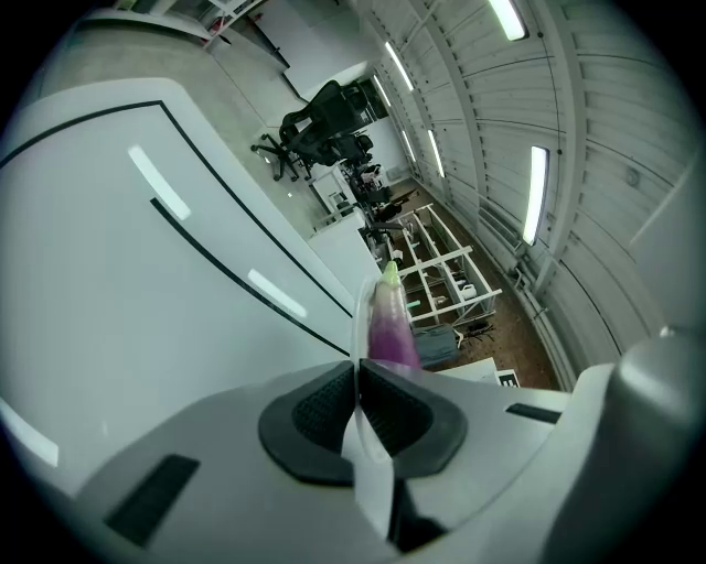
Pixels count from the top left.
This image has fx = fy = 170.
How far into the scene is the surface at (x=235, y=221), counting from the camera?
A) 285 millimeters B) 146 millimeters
B)
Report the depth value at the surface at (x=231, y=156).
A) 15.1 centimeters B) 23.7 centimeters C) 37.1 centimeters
A)
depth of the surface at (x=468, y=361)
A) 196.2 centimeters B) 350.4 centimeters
A)
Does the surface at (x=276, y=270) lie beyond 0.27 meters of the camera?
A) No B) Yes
A)
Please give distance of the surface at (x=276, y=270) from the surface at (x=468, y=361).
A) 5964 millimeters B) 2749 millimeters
B)
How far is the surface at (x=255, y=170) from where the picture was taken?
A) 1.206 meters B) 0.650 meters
A)
